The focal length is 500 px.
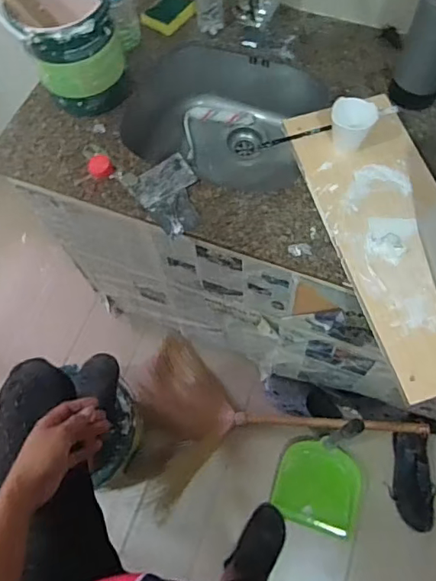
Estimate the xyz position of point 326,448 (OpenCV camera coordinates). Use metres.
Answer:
(0.321, 0.452, 1.549)

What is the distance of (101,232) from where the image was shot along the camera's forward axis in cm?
114.0

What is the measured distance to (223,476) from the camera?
1635mm

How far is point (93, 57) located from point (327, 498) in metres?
1.325

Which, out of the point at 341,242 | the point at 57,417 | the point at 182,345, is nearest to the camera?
the point at 57,417

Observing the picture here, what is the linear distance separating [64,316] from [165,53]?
1145 millimetres

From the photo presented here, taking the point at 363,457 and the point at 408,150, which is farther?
the point at 363,457

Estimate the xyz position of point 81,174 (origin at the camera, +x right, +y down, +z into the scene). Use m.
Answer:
(-0.254, -0.221, 0.927)

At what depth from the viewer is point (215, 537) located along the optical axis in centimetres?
158.2

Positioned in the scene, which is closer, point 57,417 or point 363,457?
point 57,417

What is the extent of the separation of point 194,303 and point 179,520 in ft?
2.266

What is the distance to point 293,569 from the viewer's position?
151.3 centimetres

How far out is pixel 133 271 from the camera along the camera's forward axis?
127.7 cm

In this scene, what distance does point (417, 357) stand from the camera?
75.9cm

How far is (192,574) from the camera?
1547mm

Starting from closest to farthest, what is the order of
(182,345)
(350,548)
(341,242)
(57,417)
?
(57,417)
(341,242)
(350,548)
(182,345)

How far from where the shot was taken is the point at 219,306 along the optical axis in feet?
4.129

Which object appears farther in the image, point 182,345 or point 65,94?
point 182,345

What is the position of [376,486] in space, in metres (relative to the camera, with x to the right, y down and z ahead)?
(0.469, 0.560, 1.556)

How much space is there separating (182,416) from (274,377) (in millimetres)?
319

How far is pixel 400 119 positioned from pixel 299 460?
3.421 feet

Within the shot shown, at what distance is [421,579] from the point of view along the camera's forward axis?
59.46 inches

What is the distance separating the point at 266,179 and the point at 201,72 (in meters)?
0.305
